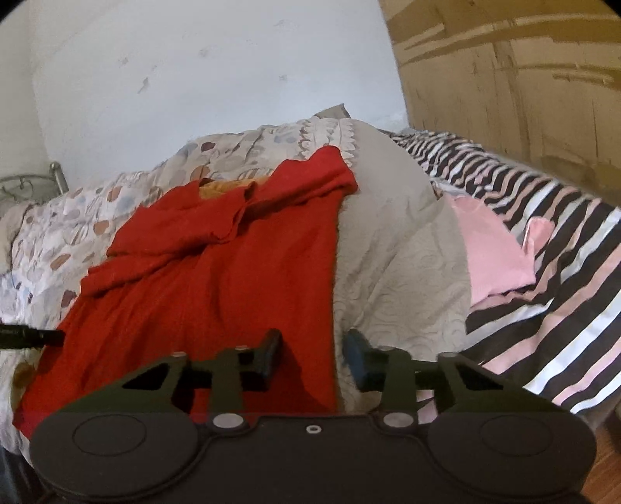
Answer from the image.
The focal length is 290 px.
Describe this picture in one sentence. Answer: A black gripper faces a pile of fabric with a red cloth draped over it, beside a pink cloth on black, white and pink striped fabric, with a white wall behind.
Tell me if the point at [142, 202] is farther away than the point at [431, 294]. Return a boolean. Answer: true
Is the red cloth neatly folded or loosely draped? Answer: Loosely draped
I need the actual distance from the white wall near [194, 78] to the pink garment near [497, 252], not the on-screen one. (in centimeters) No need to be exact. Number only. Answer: 165
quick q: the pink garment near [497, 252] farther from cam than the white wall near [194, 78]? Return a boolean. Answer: false
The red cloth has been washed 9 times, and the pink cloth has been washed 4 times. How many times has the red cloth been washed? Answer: The red cloth has been washed 9 times.
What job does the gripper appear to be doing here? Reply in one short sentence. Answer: It seems to be handling or sorting clothes and cloth on a bed.
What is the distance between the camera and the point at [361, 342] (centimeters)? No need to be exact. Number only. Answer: 11
